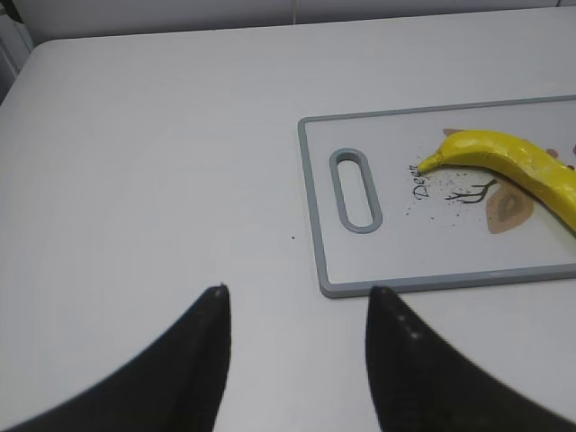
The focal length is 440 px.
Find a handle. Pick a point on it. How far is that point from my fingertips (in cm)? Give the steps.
Where the fingertips would meet: pixel (298, 322), depth: about 12.0 cm
Handle: pixel (353, 155), depth: about 46.7 cm
Ahead = object depth - fingertip depth = 46.7 - 12.0 = 34.7 cm
Right of the fingertips: about 6.4 cm
Down from the fingertips: about -8.3 cm
Straight-line distance = sqrt(ahead^2 + right^2 + down^2) = sqrt(34.7^2 + 6.4^2 + (-8.3)^2) = 36.2 cm
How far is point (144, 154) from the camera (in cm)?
48.5
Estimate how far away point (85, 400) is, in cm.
6.8
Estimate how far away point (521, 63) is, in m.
0.56
